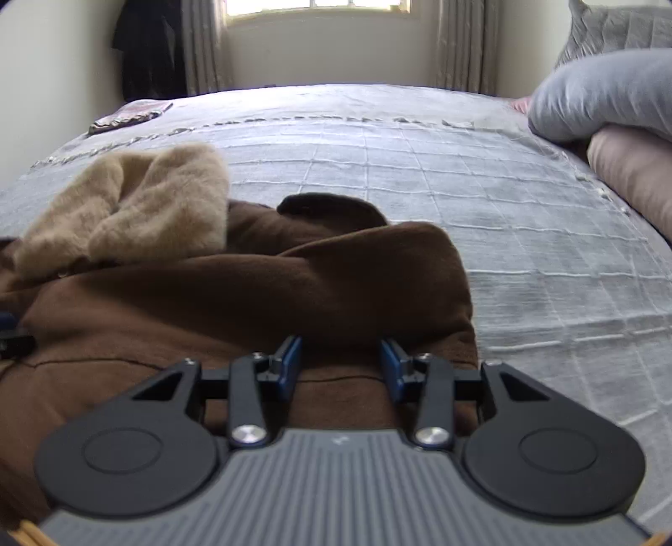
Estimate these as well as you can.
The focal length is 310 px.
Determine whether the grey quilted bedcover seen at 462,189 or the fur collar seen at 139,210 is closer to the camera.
fur collar
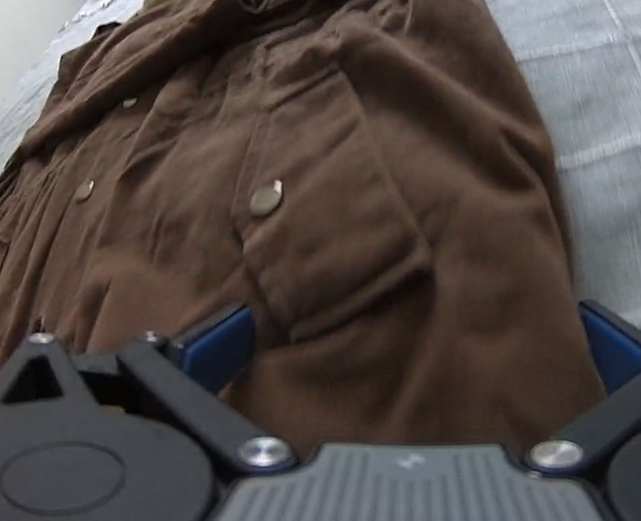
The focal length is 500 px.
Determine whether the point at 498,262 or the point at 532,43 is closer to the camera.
point at 498,262
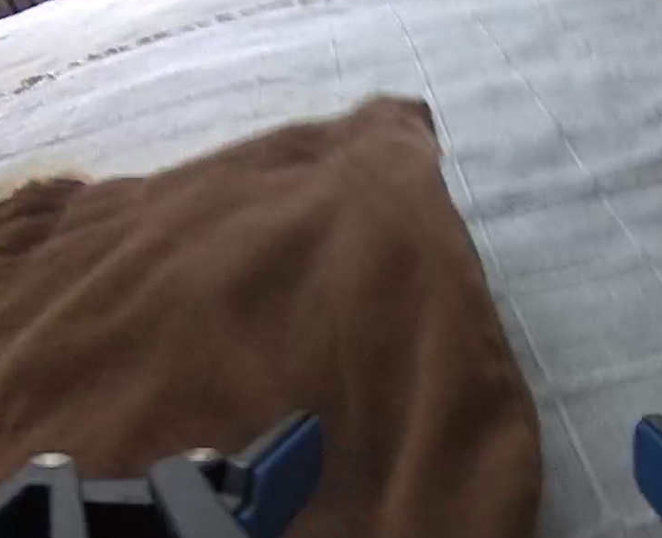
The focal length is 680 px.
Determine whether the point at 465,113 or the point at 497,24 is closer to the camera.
point at 465,113
